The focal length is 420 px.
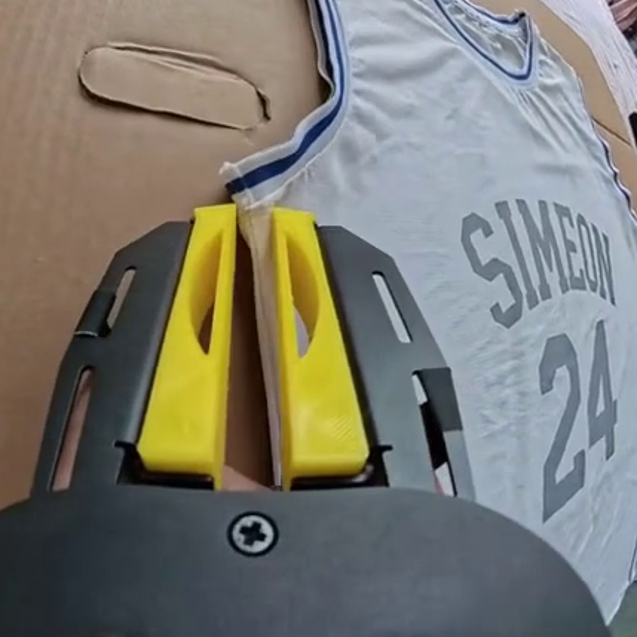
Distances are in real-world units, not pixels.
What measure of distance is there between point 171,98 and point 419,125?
0.747 feet

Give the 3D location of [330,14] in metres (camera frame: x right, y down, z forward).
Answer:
(0.021, -0.261, 0.302)

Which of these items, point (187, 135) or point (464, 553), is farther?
point (187, 135)

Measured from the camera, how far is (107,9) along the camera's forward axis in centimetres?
20.6

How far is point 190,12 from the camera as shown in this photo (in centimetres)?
24.2

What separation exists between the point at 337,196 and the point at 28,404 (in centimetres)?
23.4

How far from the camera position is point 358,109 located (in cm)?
30.7

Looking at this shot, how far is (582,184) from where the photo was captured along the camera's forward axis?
54.6cm

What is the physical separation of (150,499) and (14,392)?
17.1cm

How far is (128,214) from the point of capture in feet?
0.69

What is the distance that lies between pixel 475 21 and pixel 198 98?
46.1cm

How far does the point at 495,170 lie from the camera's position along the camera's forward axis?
16.12 inches

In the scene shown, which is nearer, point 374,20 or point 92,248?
point 92,248

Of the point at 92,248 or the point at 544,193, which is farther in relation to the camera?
the point at 544,193

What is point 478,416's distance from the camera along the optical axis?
344 mm

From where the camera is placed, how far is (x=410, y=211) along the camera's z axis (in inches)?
12.91

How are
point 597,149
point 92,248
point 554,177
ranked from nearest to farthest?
point 92,248 → point 554,177 → point 597,149

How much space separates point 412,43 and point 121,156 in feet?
1.08

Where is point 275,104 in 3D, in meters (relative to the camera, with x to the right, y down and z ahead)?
(-0.028, -0.154, 0.275)

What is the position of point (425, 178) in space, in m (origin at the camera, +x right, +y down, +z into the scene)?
(0.095, -0.115, 0.344)

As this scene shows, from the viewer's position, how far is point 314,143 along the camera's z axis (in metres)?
0.27

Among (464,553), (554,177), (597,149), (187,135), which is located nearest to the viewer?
(464,553)

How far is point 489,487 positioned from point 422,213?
0.790 ft
